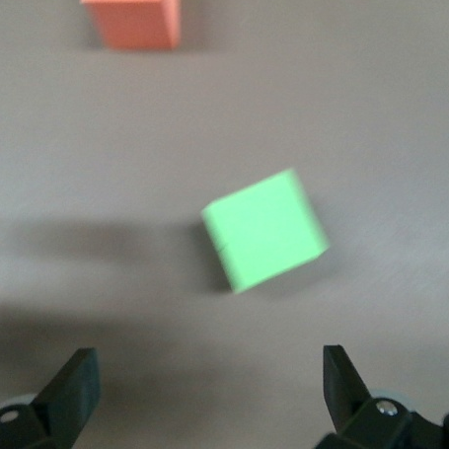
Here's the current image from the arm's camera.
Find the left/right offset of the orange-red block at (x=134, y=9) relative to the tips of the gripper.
Left: 66 millimeters
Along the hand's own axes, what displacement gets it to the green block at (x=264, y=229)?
Right: 30 millimeters, then up: 39 millimeters, then forward: 90 millimeters
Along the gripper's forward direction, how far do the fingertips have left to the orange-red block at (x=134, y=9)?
~149 millimeters
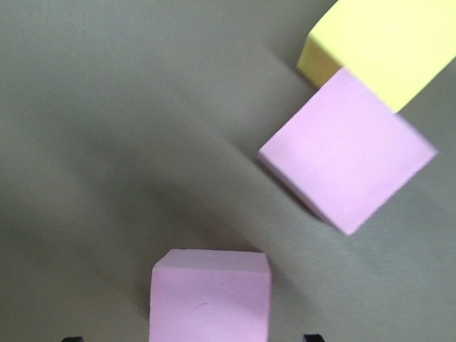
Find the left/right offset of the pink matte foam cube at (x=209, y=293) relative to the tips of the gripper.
Right: 6 millimeters
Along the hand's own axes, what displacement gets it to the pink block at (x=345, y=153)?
Right: 74 millimeters, then up: 84 millimeters, then forward: 29 millimeters
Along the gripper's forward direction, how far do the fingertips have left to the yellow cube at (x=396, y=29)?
~30 millimeters
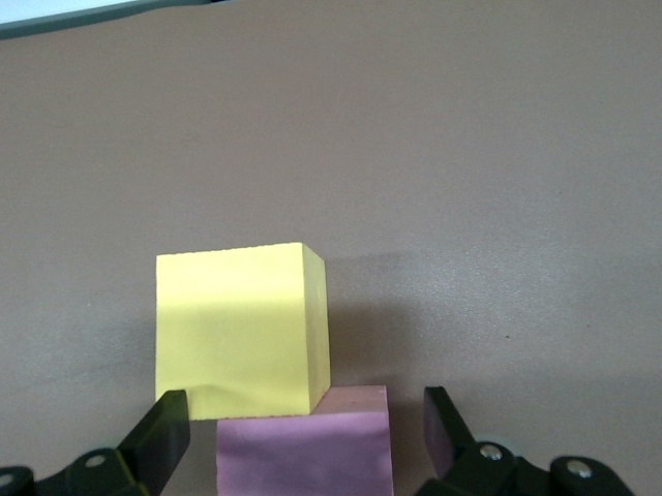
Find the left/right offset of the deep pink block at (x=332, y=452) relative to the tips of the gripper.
Right: 10 millimeters
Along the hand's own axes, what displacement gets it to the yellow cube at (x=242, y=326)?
Left: 23 millimeters, then up: 33 millimeters, then back: 10 millimeters
